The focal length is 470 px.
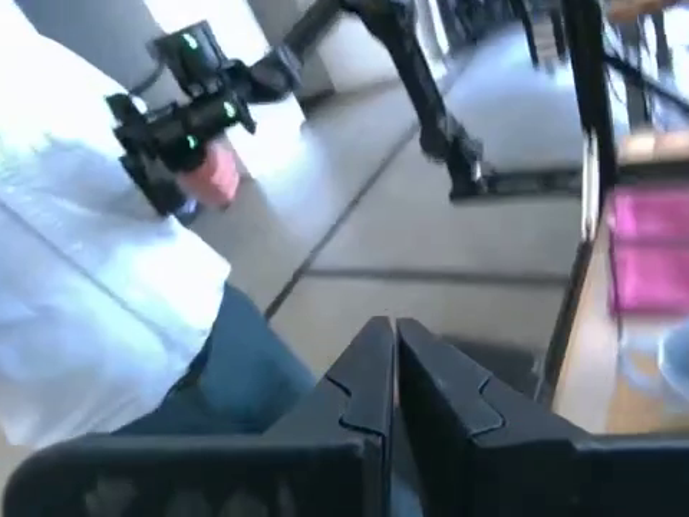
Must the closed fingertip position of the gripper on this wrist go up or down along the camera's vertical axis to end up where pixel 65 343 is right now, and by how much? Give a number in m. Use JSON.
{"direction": "down", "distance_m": 0.070}

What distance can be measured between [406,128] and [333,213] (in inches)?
37.50

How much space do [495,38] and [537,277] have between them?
2.843 metres

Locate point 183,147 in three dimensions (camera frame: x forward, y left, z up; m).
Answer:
(0.456, 0.156, 0.108)

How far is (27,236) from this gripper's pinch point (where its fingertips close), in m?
0.473

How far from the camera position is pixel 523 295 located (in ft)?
5.661

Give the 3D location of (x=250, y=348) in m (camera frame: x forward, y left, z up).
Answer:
(0.729, 0.145, -0.139)

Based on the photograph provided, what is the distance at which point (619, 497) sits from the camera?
35 millimetres

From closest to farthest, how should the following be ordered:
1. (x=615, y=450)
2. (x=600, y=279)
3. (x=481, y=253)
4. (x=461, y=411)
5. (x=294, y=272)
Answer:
(x=615, y=450) < (x=461, y=411) < (x=600, y=279) < (x=481, y=253) < (x=294, y=272)

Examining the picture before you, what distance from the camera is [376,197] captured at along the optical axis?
109.03 inches

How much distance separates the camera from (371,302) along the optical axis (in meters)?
2.083

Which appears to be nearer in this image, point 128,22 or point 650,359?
point 650,359

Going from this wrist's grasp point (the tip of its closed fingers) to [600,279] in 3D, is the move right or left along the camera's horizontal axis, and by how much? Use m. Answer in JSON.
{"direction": "right", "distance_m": 0.320}

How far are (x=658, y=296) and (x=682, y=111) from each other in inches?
10.76

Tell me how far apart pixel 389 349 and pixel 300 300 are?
226.2 centimetres

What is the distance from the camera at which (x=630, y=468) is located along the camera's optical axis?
3.4 cm

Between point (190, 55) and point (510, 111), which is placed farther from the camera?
point (510, 111)

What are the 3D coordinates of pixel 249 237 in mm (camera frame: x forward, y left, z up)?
(3127, 631, 139)

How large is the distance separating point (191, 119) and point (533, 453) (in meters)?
0.459

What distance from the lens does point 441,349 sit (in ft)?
0.283

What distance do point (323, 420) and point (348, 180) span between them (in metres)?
3.106

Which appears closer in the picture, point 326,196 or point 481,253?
point 481,253

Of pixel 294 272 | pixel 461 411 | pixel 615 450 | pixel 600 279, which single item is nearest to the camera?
pixel 615 450

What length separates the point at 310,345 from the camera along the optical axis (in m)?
2.046

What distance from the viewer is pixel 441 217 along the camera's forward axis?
7.647 feet

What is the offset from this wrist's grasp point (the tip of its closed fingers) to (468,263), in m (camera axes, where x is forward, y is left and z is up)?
(1.884, -0.520, -0.003)

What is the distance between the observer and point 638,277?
22.15 inches
